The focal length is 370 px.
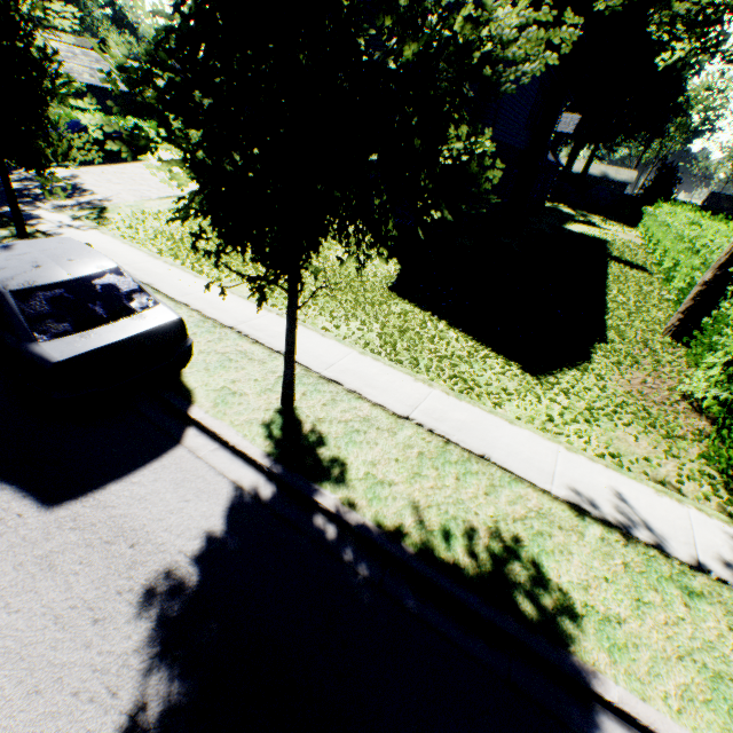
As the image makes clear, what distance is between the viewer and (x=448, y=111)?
3.08m

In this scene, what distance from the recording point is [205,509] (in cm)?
409

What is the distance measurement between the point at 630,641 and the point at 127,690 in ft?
14.6

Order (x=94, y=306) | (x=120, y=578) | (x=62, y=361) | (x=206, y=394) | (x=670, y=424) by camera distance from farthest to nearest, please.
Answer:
(x=670, y=424) → (x=206, y=394) → (x=94, y=306) → (x=62, y=361) → (x=120, y=578)

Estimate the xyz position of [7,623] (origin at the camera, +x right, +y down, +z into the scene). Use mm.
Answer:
(-2897, 2075, 2957)

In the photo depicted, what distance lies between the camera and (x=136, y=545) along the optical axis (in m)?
3.64

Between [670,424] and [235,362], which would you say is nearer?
[235,362]

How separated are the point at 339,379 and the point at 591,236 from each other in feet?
73.8

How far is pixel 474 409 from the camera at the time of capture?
641 cm

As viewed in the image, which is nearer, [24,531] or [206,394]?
[24,531]

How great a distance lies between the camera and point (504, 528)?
4.41 metres

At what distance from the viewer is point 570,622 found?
3.62m

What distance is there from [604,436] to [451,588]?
4.52 m

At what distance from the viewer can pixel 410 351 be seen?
26.1ft

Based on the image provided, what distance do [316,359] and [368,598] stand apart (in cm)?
421

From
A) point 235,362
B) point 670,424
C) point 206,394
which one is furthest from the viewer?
point 670,424

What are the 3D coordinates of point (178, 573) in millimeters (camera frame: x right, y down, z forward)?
(-1795, 1970, 3492)

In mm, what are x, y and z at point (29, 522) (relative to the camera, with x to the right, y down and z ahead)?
(-3354, 1555, 3645)

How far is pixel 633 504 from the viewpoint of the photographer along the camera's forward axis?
5125 mm

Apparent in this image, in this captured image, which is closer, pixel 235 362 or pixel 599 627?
pixel 599 627

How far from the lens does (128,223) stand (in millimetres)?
12039

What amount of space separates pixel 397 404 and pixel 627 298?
33.9 ft

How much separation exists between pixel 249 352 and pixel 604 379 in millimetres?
7520
